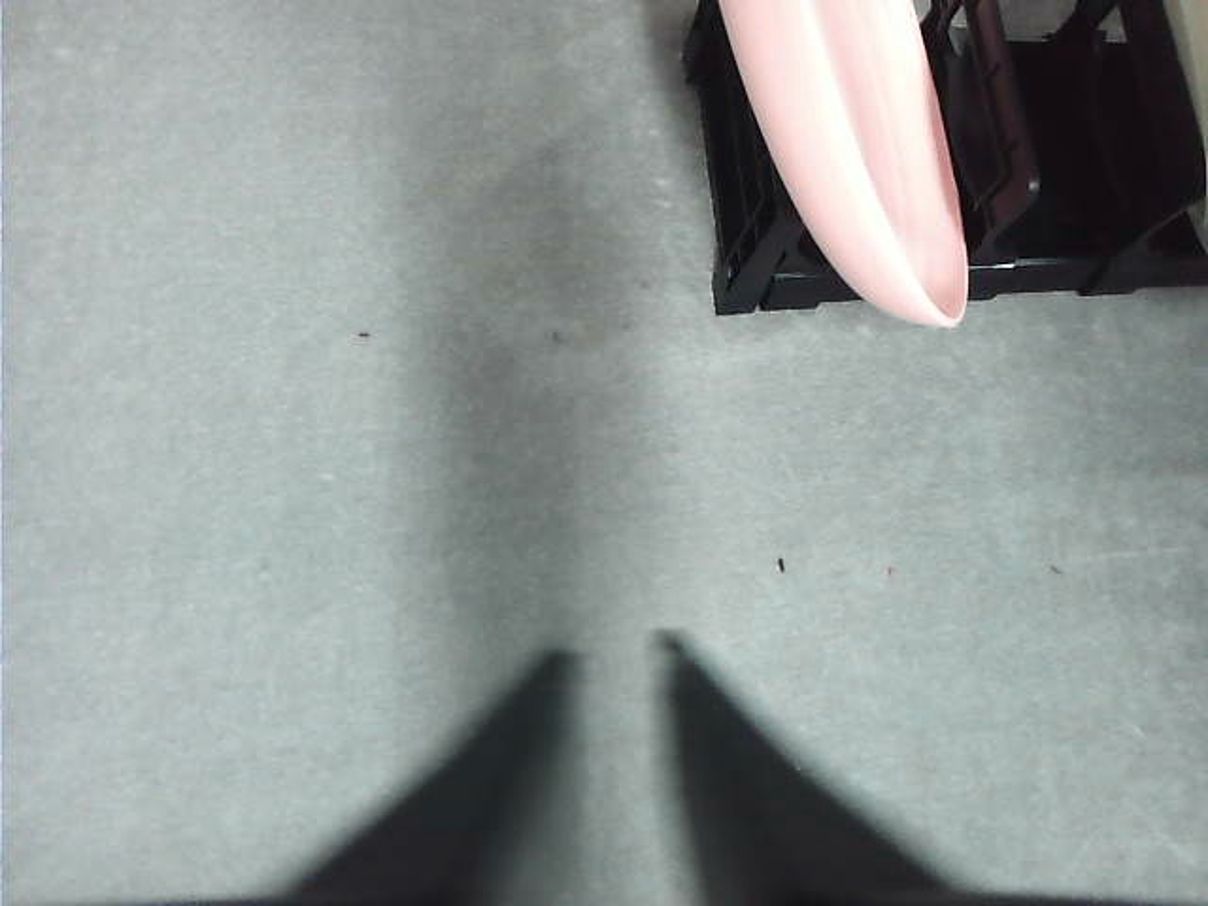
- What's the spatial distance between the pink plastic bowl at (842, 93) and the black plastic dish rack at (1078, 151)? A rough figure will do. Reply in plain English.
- 19 cm or so.
